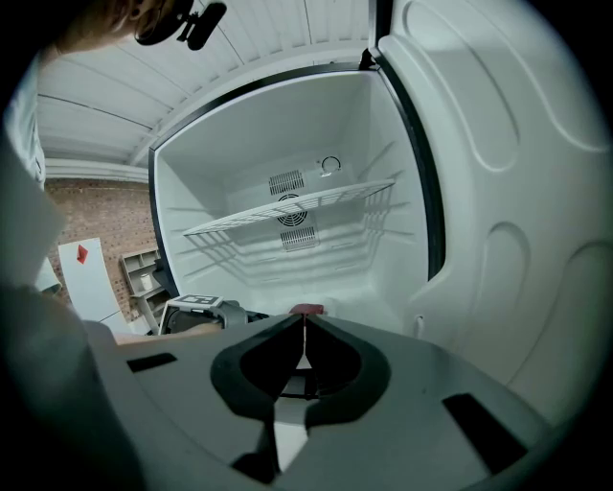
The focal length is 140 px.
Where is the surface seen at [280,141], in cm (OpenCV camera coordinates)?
(-5.0, -20.5, 25.6)

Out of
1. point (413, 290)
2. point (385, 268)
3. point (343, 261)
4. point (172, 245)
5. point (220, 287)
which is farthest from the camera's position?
point (343, 261)

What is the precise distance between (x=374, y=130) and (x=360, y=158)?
0.08m

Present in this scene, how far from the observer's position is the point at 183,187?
0.22 m

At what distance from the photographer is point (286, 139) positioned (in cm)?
25.4

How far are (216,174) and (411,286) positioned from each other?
0.45m

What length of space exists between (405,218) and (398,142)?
9.7cm

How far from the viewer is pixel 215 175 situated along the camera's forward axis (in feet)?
0.99

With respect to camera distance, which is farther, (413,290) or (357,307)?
(357,307)

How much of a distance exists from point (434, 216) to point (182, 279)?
0.35 m

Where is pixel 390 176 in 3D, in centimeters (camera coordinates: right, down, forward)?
(12.3, -9.5, 18.1)

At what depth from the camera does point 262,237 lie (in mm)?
377

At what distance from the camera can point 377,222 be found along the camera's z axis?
264mm

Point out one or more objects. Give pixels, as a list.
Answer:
- wire shelf (288,203)

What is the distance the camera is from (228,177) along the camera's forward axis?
340mm

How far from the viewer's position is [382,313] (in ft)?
0.86

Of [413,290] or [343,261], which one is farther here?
[343,261]

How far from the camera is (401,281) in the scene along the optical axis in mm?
204
